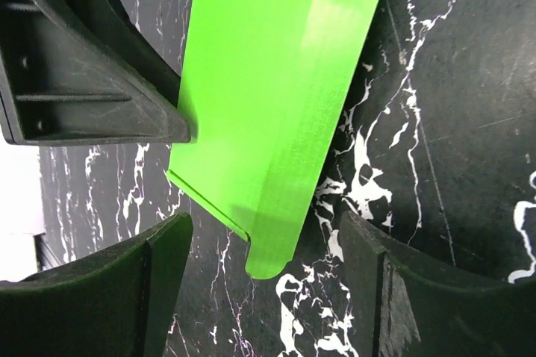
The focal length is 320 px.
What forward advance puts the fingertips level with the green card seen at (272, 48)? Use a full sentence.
Along the tool axis, the green card seen at (272, 48) sits beyond the tool tip by 1.9 inches.
